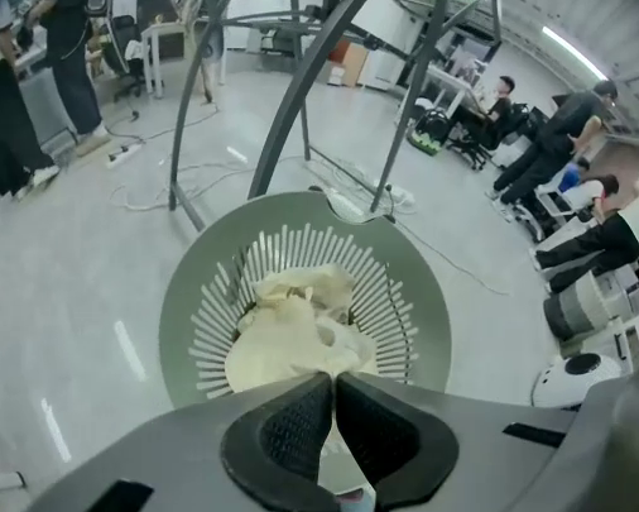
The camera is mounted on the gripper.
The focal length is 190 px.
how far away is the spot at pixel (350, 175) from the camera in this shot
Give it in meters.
0.779
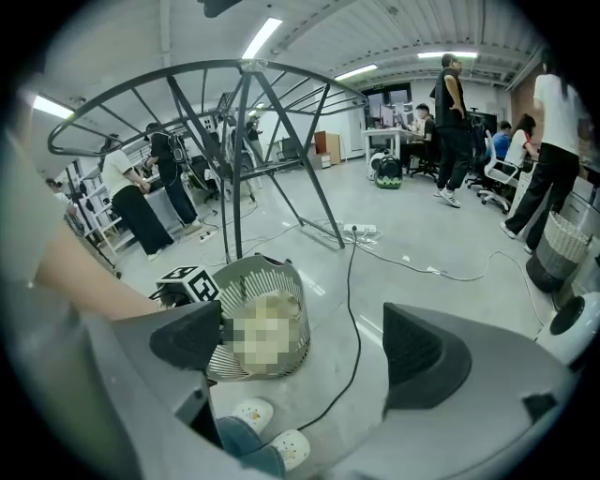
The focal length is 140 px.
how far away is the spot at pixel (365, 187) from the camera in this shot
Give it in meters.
1.836
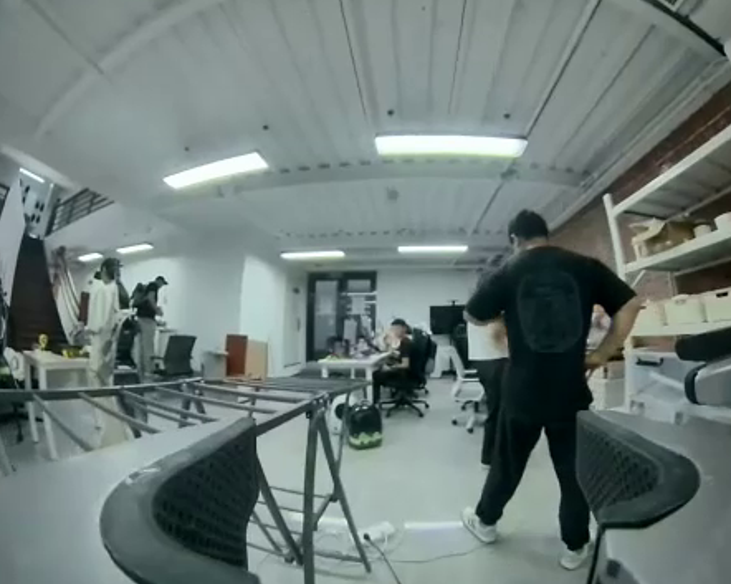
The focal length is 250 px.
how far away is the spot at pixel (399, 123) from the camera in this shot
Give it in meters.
2.055
